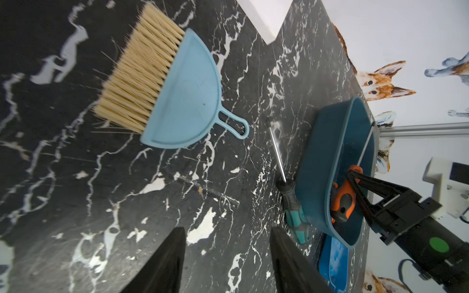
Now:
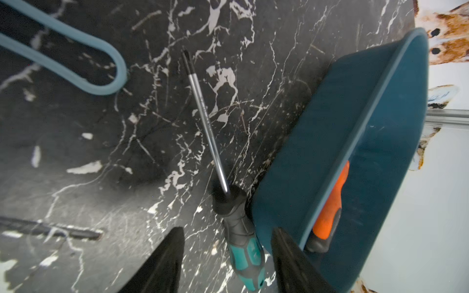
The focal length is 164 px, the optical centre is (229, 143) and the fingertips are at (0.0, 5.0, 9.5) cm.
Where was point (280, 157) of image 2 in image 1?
[302, 163]
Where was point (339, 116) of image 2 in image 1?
[330, 138]
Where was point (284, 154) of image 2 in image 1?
[304, 162]
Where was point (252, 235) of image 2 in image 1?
[301, 205]
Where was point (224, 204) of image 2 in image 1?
[284, 186]
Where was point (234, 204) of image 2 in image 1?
[290, 186]
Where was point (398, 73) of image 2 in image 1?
[351, 117]
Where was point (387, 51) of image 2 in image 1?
[343, 106]
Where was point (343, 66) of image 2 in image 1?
[324, 113]
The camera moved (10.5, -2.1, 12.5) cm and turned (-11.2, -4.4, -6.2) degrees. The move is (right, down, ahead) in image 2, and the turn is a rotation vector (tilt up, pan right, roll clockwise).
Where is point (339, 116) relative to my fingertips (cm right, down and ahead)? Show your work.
In image 1: (330, 138)
Lens distortion: small
With the camera's turn undone = (330, 138) rotated by (11.2, 4.4, 6.2) degrees = (352, 117)
Shift in x = 352 - 339 = 13 px
Pixels from centre = 352 - 229 = 123 px
Depth = (focal length * move right - pixels from centre * move ahead) / shift = (164 * 10.5 - 123 * 12.5) / 13 = (1722 - 1537.5) / 13 = 184.5 / 13 = 14.2 cm
Right of the camera = (x - centre x) * depth / focal length = (339 - 229) * 14.2 / 164 = 9.5 cm
Down from the camera = (y - centre y) * depth / focal length = (116 - 143) * 14.2 / 164 = -2.3 cm
From the fingertips = (right, down, depth) - fingertips = (9.5, -2.3, 14.2) - (0.0, 5.0, 9.5) = (9.5, -7.3, 4.7) cm
Is that point where the fingertips would close? no
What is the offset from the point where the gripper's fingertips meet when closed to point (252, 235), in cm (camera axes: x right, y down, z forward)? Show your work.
In image 1: (301, 205)
Lens distortion: small
With the camera's turn undone = (301, 205) rotated by (11.2, 4.4, 6.2) degrees = (307, 180)
Shift in x = 307 - 252 = 55 px
Pixels from centre = 307 - 229 = 78 px
Depth = (focal length * move right - pixels from centre * move ahead) / shift = (164 * 10.5 - 78 * 12.5) / 55 = (1722 - 975) / 55 = 747 / 55 = 13.6 cm
Right of the camera: about 1.9 cm
Down from the camera: about 7.2 cm
From the fingertips = (right, down, depth) - fingertips = (1.9, 7.2, 13.6) - (0.0, 5.0, 9.5) = (1.9, 2.2, 4.1) cm
Is that point where the fingertips would close? no
